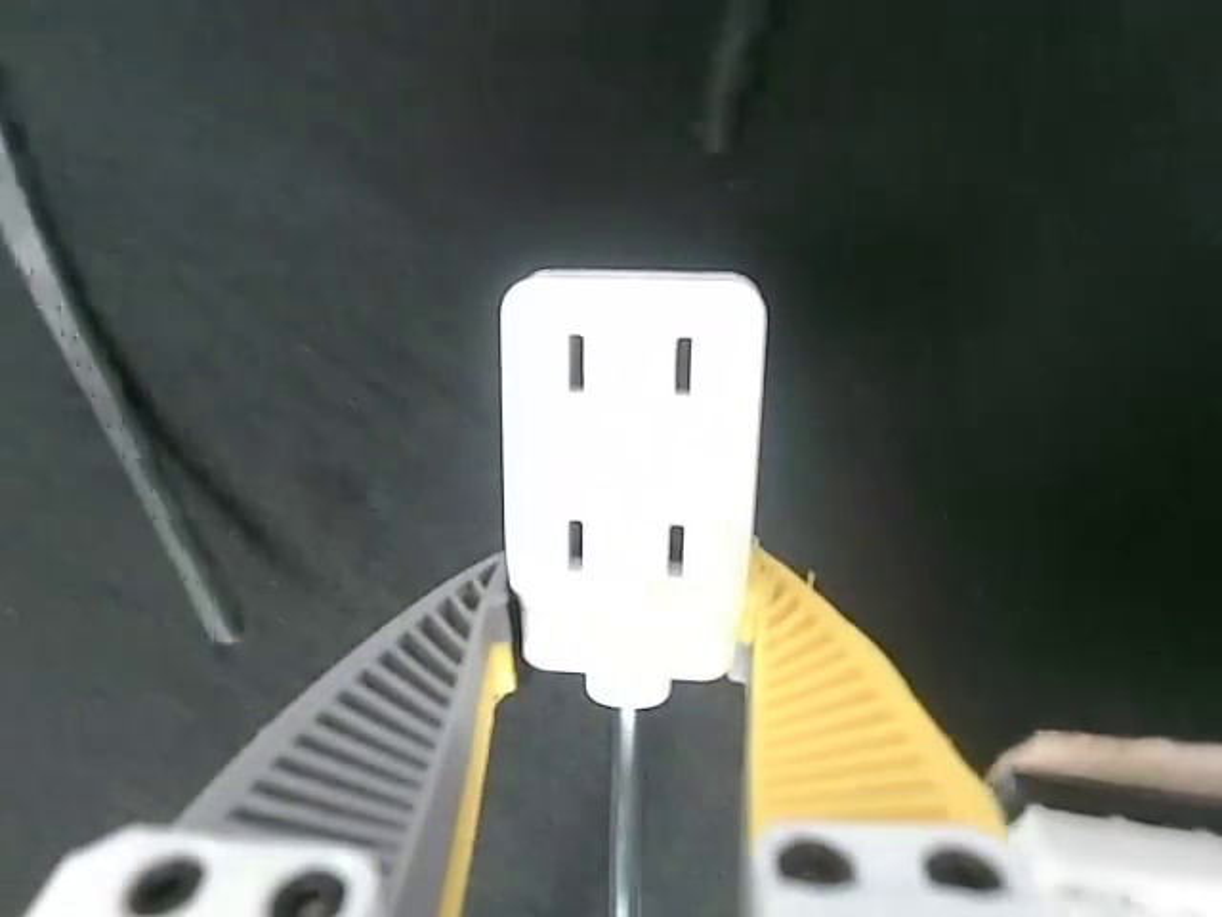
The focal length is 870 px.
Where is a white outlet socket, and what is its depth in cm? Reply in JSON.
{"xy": [634, 490], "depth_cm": 11.2}
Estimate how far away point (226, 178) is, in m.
0.159
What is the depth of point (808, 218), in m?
0.149
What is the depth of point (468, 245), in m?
0.157
